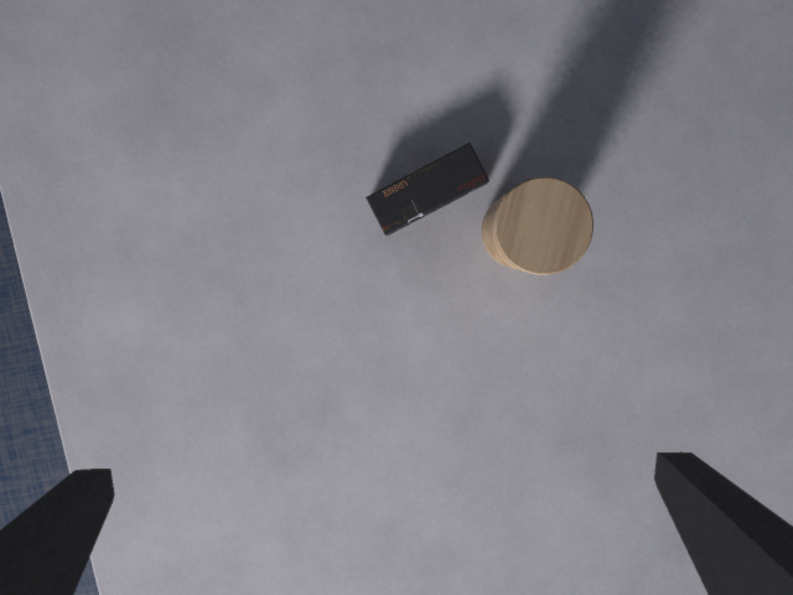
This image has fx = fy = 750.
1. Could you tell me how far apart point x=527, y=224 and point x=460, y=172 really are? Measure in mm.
70mm
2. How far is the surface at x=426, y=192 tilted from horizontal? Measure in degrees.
0 degrees
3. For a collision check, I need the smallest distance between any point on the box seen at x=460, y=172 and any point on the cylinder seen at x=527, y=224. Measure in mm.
9mm
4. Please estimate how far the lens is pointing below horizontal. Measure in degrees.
85 degrees
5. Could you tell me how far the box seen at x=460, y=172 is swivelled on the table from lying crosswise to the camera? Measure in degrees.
27 degrees
